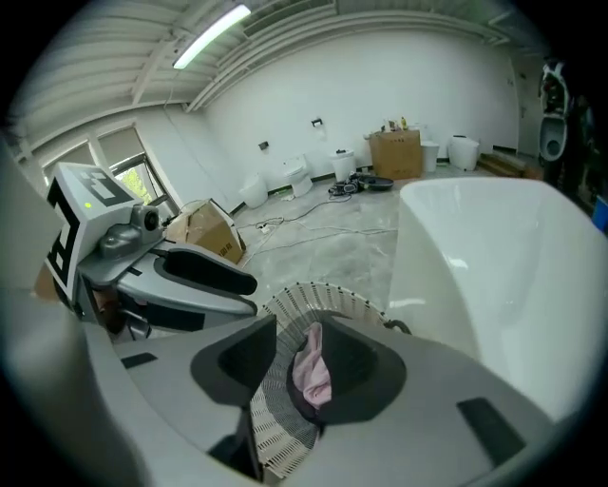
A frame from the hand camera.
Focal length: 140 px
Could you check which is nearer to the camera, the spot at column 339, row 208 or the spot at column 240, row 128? The spot at column 339, row 208.
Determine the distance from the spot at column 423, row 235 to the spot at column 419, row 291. 10.3 centimeters.
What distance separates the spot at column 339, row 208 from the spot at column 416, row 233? 138.3 centimeters.
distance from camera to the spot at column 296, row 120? 204.5 centimeters.
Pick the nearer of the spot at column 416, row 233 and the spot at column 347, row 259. The spot at column 416, row 233.
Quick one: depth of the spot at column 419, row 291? 21.1 centimeters.
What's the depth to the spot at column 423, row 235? 19.2 centimeters.
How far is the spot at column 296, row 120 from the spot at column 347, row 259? 257.7 centimeters.
